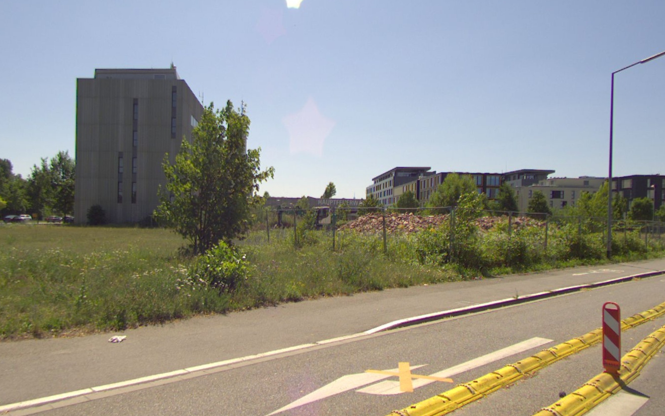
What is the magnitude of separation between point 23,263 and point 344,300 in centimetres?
711

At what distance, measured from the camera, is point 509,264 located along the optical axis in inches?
686

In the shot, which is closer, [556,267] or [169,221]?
[169,221]

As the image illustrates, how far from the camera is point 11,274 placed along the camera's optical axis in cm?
927

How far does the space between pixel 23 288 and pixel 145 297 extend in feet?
10.4

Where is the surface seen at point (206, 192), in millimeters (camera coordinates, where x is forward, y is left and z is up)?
(16083, 4206, 506)

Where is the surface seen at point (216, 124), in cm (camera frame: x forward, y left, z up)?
(1614, 386, 267)

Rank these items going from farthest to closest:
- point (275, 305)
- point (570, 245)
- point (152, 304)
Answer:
point (570, 245) → point (275, 305) → point (152, 304)

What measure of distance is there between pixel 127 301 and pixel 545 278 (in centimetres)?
1194

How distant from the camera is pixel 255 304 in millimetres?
8416

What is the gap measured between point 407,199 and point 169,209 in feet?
221

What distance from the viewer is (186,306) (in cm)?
765

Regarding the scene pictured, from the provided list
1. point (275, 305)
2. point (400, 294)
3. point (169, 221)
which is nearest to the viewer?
point (275, 305)

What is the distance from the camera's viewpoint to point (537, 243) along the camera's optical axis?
19.6 metres

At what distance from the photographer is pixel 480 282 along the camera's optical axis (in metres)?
13.4

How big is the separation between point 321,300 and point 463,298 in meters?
3.01

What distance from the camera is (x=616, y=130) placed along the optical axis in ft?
78.9

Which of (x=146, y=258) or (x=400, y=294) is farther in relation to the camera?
(x=146, y=258)

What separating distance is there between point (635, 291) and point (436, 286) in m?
5.21

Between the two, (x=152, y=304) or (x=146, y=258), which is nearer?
(x=152, y=304)

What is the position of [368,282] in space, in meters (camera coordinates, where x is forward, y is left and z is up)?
(11.08, -0.77, -1.58)

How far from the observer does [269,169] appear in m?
16.5

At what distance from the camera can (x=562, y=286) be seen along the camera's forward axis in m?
13.2
